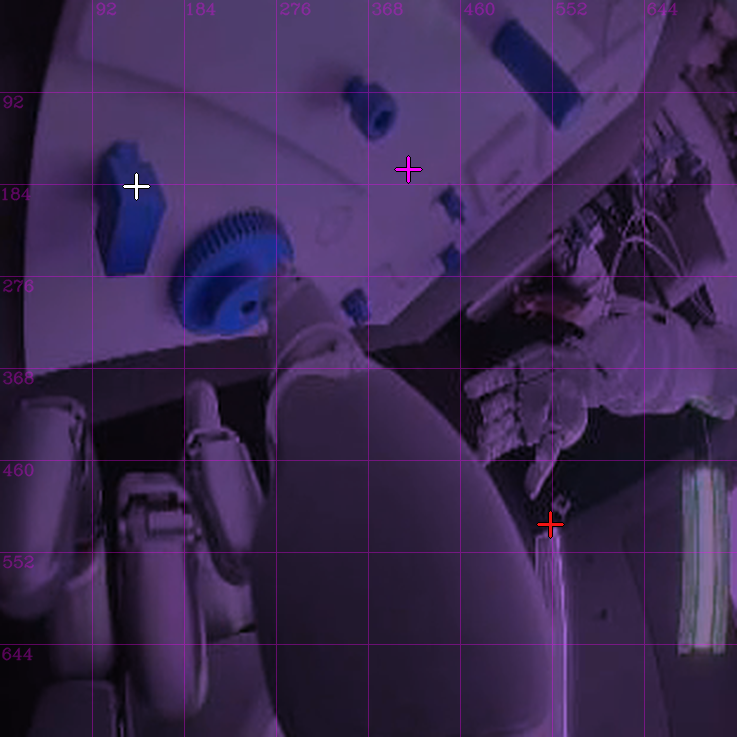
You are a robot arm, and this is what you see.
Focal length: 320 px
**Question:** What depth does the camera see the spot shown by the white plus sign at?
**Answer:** 6 centimetres

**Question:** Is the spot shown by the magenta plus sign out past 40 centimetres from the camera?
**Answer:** no

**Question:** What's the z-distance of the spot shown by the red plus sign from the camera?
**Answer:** 269 centimetres

